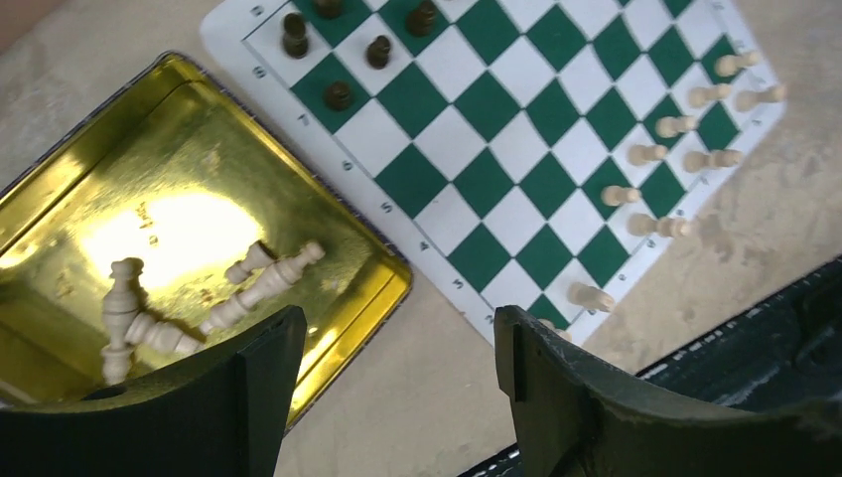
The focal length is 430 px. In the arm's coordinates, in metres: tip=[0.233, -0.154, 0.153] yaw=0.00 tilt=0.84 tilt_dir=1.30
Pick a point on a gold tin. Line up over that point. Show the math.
Gold tin: at (199, 130)
Going straight down, the gripper lands at: (356, 274)
Offset right in the picture: about -0.091 m
Offset up in the picture: about 0.085 m
Picture right, in the arm's axes = (cos(yaw), sin(yaw)) = (cos(0.00), sin(0.00)) = (1.000, 0.000)
Picture up, in the arm's axes = (-sin(yaw), cos(yaw)) = (0.000, 1.000)
Move = offset right * picture right + offset up * picture up = -0.091 * (1.000, 0.000) + 0.085 * (0.000, 1.000) = (-0.091, 0.085) m
New position = tip + move = (0.233, -0.154) + (-0.091, 0.085) = (0.142, -0.069) m
Length of the move = sqrt((-0.091)^2 + 0.085^2) = 0.125 m
Lined up before the move (within 0.02 m)? 0.125 >= 0.02, so no
